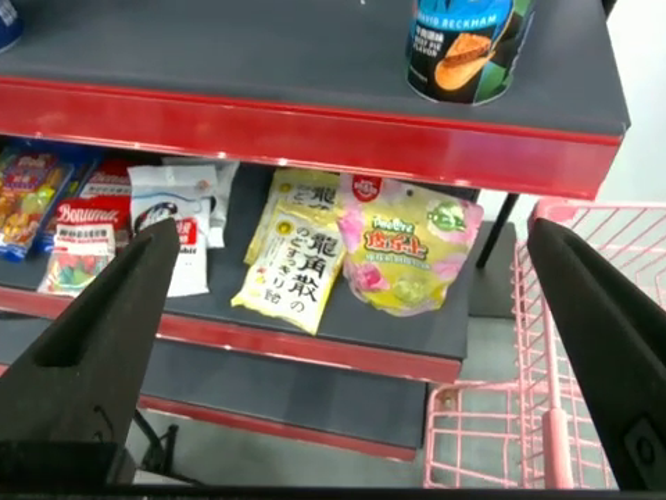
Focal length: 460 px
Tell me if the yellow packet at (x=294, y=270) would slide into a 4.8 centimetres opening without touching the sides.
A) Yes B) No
B

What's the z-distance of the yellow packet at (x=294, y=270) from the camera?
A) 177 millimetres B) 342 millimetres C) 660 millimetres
C

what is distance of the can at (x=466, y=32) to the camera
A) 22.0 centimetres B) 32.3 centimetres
A

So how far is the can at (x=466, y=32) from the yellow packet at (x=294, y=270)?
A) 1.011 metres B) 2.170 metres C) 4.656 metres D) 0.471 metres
D

